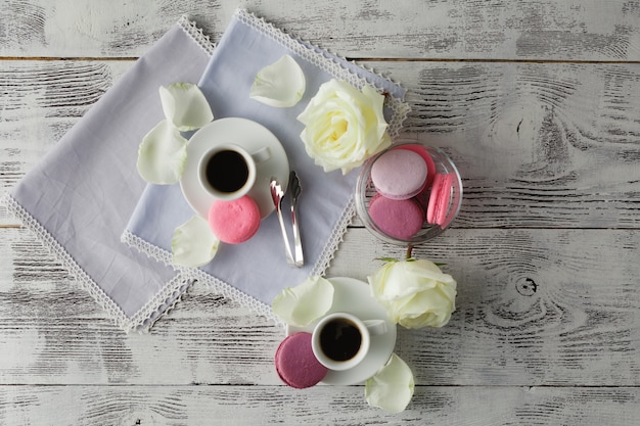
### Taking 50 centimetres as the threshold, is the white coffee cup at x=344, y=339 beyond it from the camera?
Yep

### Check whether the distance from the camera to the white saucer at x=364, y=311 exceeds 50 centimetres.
Yep

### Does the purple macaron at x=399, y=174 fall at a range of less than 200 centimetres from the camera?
Yep

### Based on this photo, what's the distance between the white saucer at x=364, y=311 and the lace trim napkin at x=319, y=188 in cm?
13.3 centimetres

